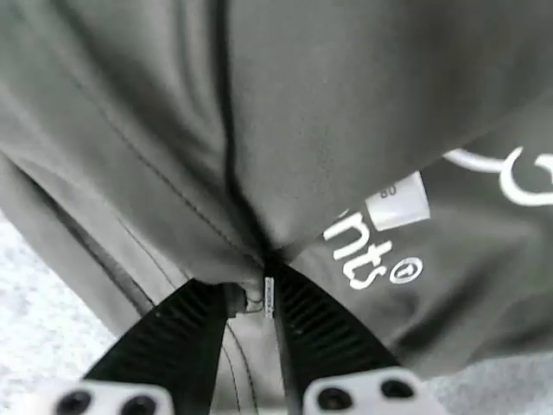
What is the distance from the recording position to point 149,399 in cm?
7.1

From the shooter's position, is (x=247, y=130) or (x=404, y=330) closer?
(x=247, y=130)

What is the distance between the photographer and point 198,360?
8.5 cm

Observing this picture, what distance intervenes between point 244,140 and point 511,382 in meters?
0.187

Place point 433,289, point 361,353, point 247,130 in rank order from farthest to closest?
1. point 433,289
2. point 247,130
3. point 361,353

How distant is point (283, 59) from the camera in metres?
0.099

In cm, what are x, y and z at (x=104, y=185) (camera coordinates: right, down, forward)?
(-4.5, -0.5, 10.8)

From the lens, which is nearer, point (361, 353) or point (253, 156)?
point (361, 353)

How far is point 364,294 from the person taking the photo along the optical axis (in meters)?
0.144

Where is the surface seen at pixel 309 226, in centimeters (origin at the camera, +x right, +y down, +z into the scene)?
(1.4, 0.7, 12.3)

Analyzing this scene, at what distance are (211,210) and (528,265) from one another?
0.380ft

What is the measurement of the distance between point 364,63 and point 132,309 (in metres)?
0.104

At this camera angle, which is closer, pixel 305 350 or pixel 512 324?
pixel 305 350

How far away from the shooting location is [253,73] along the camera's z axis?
3.96 inches

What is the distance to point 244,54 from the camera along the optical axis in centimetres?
9.8

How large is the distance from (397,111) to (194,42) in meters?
0.057

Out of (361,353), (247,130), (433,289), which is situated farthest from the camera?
(433,289)

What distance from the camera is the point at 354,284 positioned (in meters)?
0.141

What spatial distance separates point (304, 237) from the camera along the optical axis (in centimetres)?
12.6

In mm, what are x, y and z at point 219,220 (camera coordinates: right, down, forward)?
(-14, 5, 119)

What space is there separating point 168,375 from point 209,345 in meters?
0.016

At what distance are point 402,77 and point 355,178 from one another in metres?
0.030

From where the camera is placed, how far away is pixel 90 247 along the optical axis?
4.75 inches
